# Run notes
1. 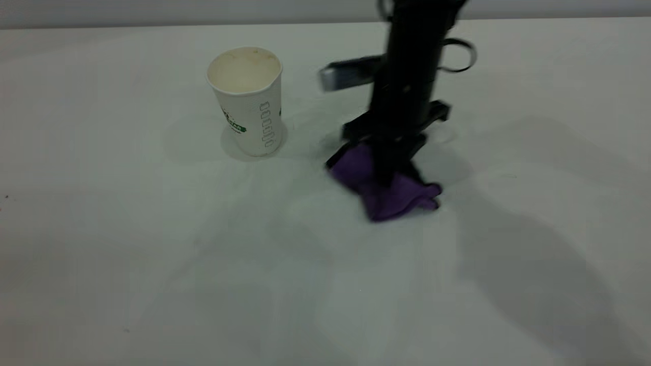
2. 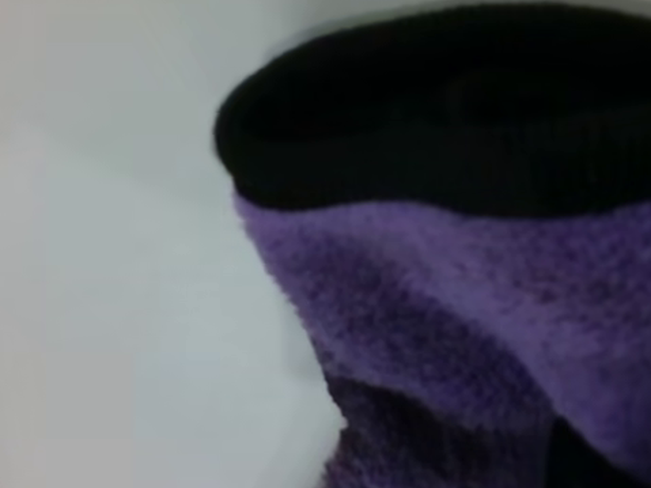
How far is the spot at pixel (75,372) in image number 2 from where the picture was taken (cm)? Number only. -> 14.7
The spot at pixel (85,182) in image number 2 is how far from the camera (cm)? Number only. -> 12.8
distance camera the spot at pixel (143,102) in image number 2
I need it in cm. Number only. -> 12.0
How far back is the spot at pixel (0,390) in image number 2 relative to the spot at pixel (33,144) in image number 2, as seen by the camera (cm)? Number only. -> 2.6
